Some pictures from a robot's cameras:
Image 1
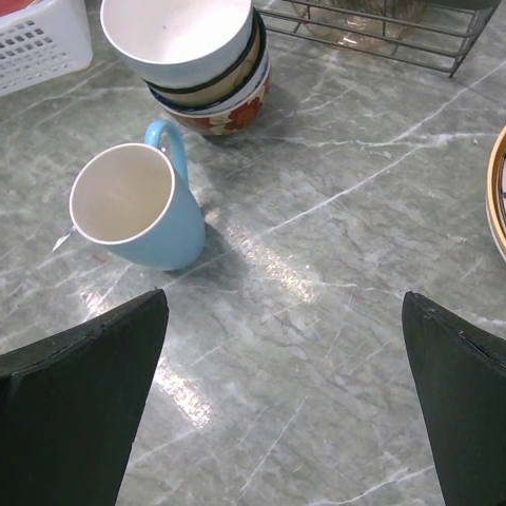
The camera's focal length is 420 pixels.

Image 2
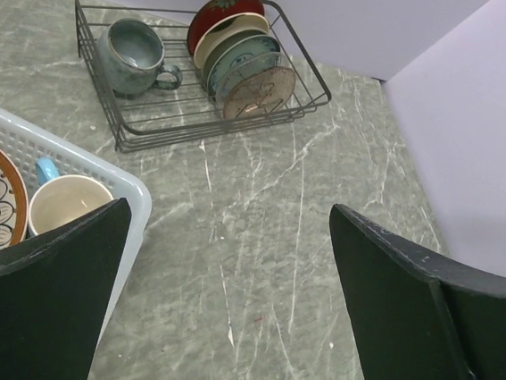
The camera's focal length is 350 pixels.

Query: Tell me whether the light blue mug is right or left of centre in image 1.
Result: left
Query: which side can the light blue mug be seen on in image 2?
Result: left
